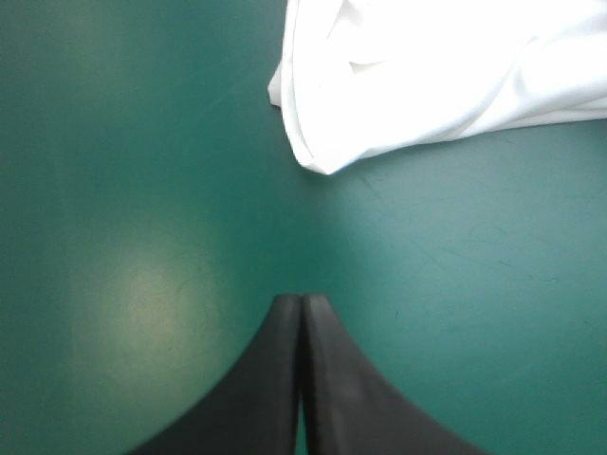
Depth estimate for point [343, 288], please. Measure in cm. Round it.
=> About 30 centimetres from the camera.
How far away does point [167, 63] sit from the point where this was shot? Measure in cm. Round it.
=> Close to 31 centimetres.
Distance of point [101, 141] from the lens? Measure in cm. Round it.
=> I'd estimate 31 centimetres.
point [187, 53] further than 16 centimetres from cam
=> Yes
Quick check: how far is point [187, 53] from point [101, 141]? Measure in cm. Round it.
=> It's about 8 centimetres.
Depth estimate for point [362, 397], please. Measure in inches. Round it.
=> Roughly 3 inches from the viewpoint.
